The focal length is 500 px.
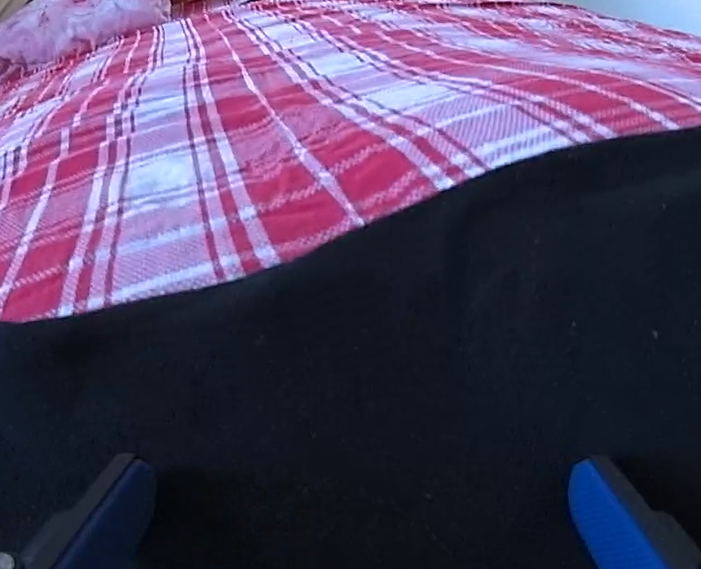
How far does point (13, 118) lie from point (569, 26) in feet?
2.580

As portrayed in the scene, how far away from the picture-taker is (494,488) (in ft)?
0.321

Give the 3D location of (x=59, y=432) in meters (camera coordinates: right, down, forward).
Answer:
(-0.078, 0.038, 0.113)

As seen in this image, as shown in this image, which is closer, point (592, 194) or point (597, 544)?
point (597, 544)

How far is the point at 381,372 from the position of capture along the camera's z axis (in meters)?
0.124

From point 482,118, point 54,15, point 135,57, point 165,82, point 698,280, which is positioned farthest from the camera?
point 54,15

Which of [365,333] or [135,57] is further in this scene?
[135,57]

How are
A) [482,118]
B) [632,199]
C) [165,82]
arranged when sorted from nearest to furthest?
[632,199] → [482,118] → [165,82]

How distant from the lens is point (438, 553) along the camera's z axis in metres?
0.089

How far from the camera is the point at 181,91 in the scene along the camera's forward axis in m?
0.425

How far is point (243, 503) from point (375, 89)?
1.015ft

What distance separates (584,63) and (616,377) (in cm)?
31.0

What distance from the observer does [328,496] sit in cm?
10.1

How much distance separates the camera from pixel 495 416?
111 millimetres

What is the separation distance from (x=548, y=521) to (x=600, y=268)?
0.078 meters

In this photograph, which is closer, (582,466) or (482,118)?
(582,466)

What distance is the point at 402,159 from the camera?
0.740 ft

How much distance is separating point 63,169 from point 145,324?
0.814ft

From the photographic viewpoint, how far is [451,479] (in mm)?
100

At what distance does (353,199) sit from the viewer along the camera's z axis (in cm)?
21.4

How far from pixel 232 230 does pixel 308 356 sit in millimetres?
103

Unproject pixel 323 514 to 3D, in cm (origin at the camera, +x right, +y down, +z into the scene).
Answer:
(-0.6, 4.8, 9.7)

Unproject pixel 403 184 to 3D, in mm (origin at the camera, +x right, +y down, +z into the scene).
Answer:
(22, -43, 210)
